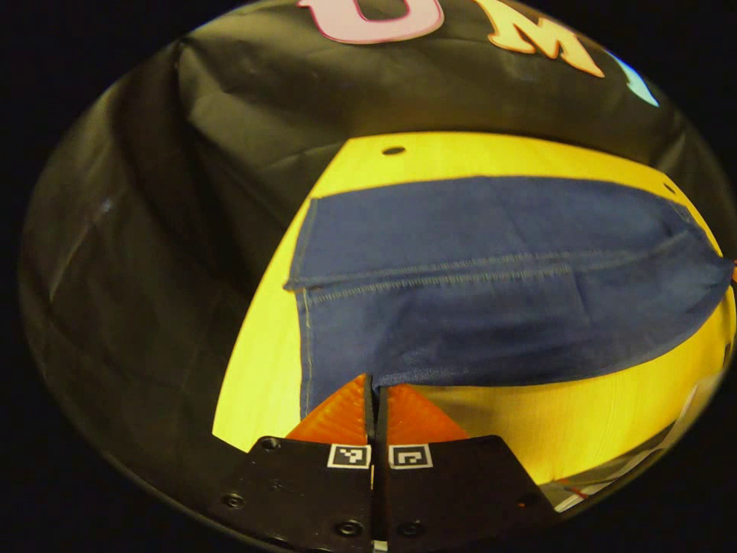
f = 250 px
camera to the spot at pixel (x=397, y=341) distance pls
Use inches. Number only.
6
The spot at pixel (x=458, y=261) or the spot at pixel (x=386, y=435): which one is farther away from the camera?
spot at pixel (x=458, y=261)
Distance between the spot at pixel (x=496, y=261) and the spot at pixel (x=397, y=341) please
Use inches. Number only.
4
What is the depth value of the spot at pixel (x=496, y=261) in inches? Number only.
7
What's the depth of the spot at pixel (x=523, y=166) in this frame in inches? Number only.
11
